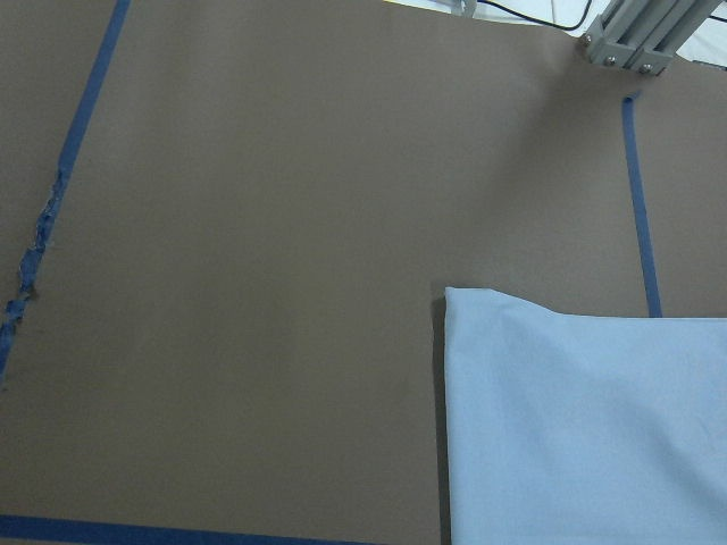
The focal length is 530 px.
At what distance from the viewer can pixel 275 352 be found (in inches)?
12.18

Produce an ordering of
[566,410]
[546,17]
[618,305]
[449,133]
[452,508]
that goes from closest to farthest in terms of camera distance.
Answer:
[452,508]
[566,410]
[618,305]
[449,133]
[546,17]

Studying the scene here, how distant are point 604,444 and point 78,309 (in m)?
0.32

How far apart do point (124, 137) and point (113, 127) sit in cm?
1.1

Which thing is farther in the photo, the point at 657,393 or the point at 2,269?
the point at 657,393

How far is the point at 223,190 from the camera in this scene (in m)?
0.34

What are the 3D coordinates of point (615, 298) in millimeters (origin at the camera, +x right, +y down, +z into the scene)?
(172, 15, 362)

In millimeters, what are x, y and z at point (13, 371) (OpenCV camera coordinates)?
(-188, 52, 283)

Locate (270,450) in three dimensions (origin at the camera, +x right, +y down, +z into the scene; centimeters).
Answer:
(-5.1, 9.5, 28.8)

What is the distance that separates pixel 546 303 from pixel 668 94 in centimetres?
23.9

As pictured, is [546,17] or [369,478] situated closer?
[369,478]

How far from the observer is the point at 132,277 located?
0.31m

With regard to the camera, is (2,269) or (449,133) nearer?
(2,269)

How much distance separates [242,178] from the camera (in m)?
0.35

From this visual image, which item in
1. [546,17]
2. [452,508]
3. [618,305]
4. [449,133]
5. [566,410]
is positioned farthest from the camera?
[546,17]

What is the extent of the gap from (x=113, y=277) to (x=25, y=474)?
0.11 metres

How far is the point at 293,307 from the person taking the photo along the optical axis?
1.055 ft

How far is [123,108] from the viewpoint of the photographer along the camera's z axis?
14.00 inches

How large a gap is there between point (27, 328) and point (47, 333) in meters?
0.01

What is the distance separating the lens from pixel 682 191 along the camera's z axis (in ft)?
1.34

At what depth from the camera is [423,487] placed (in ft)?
0.96

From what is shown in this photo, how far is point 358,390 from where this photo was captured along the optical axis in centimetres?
30.9

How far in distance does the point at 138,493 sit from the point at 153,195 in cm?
17.6
